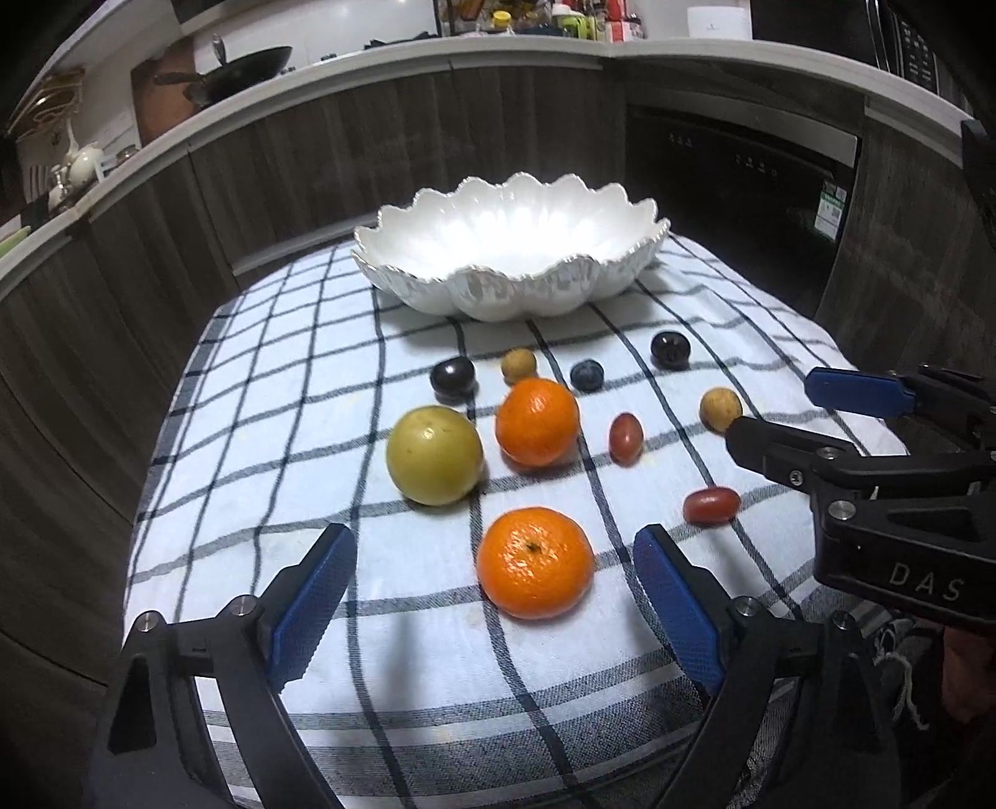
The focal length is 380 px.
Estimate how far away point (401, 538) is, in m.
0.18
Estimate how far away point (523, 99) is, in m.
0.62
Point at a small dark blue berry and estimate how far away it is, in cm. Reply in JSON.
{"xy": [669, 346], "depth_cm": 23.1}
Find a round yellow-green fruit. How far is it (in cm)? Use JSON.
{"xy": [434, 447], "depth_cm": 16.8}
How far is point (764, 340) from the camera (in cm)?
23.5
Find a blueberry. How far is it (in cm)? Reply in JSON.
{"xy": [451, 378], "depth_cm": 23.0}
